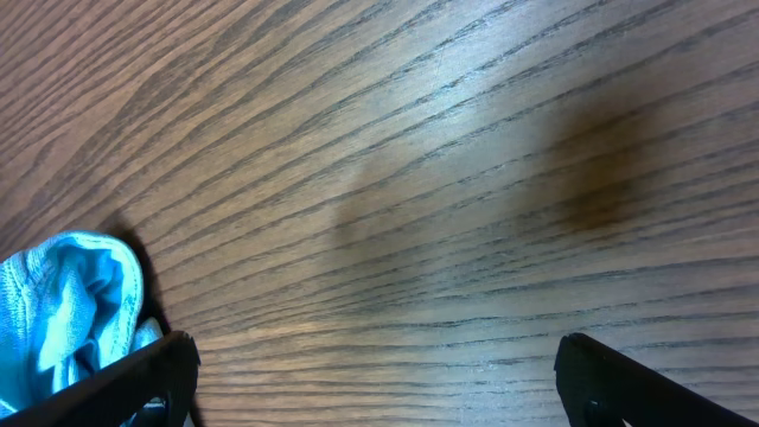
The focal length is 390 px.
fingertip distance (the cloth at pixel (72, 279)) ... 17 centimeters
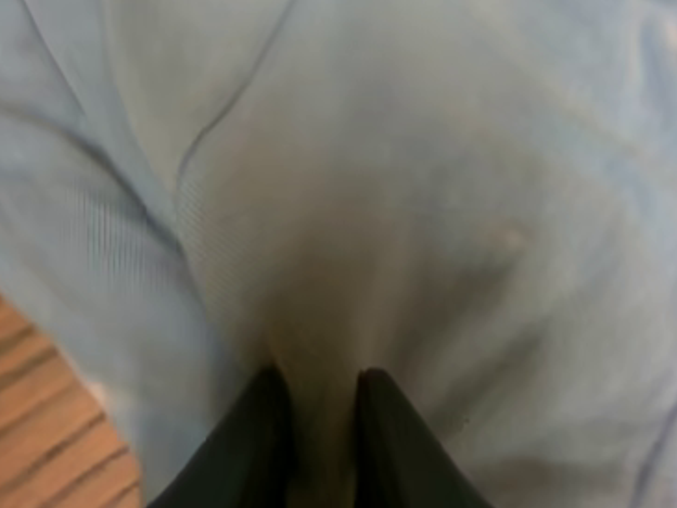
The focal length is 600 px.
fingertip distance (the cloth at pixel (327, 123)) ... 7 centimeters
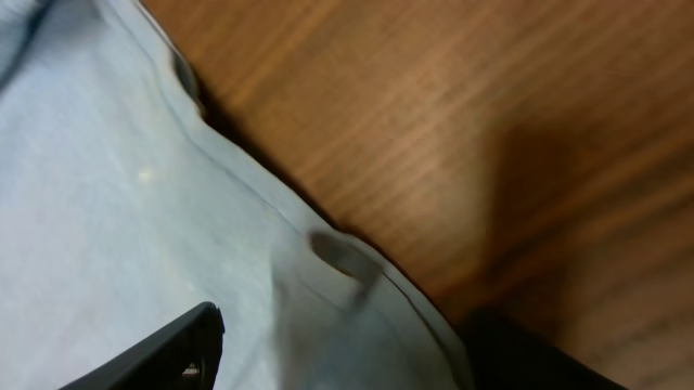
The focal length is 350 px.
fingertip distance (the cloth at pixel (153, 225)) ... 9 centimeters
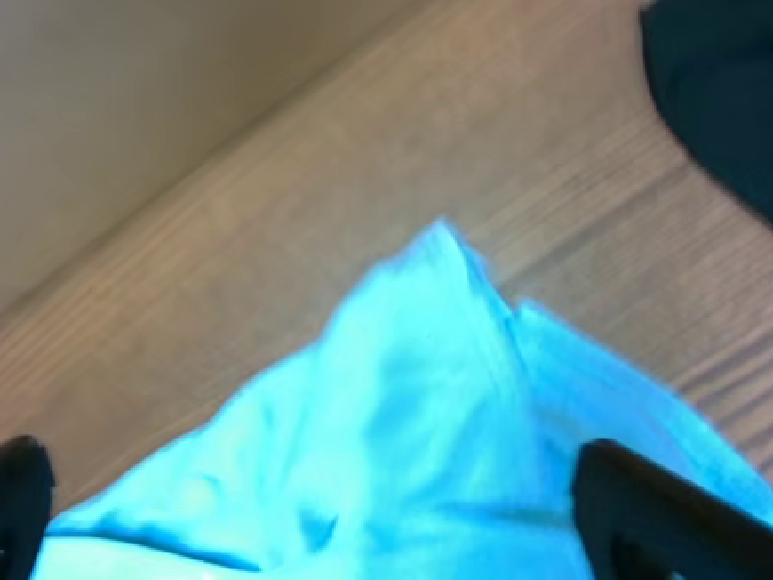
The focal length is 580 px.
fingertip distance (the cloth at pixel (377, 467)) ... 21 centimeters
